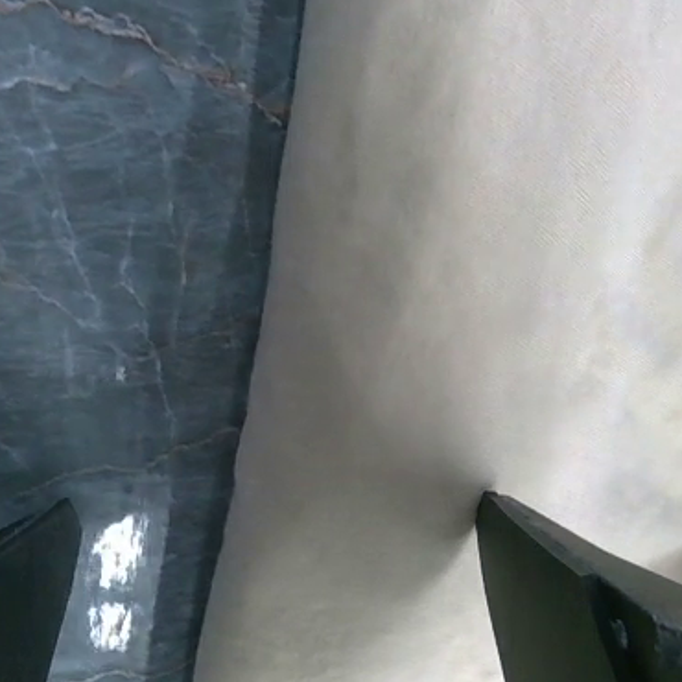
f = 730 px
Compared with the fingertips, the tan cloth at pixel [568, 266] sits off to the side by 6.2 cm right.
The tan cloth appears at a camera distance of 15.0 cm.
